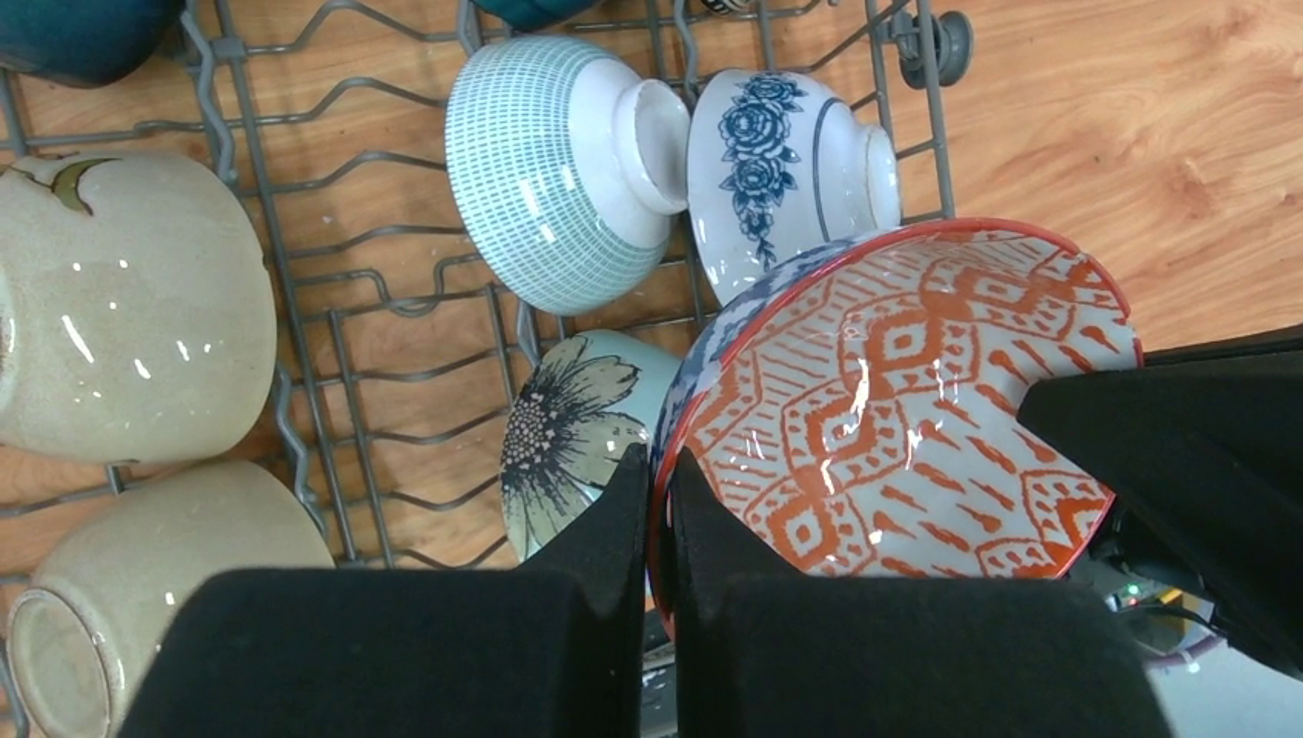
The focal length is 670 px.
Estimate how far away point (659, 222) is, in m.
0.256
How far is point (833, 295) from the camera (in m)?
0.157
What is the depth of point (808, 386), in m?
0.171
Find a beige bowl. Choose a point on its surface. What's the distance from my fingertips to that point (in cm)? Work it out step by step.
Where the fingertips would meet: at (660, 458), depth ~ 14.9 cm
Beige bowl: at (137, 306), depth ~ 20.4 cm
Forward = object depth - fingertip depth = 20.4 - 14.9 = 5.5 cm
Right of the fingertips ~ -16.3 cm
Down from the fingertips ~ -4.0 cm
Straight-line distance = sqrt(forward**2 + right**2 + down**2) = sqrt(5.5**2 + (-16.3)**2 + (-4.0)**2) = 17.7 cm
